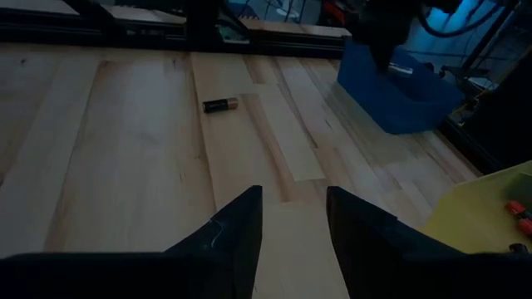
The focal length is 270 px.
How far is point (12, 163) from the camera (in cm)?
25.5
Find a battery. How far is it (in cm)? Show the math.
Pixel: (226, 104)
Opposite edges: (203, 108), (237, 102)
Size in pixels = sqrt((237 - 203)^2 + (108 - 102)^2) = 35 px
True size: about 4.9 cm
Distance = focal length * true size / size in pixels = 270 * 4.9 / 35 = 37.8 cm
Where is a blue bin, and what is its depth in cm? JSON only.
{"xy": [407, 103], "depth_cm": 36.7}
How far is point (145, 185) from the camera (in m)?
0.27
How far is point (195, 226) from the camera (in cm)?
24.6
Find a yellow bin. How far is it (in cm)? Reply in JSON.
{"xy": [471, 223], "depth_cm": 31.4}
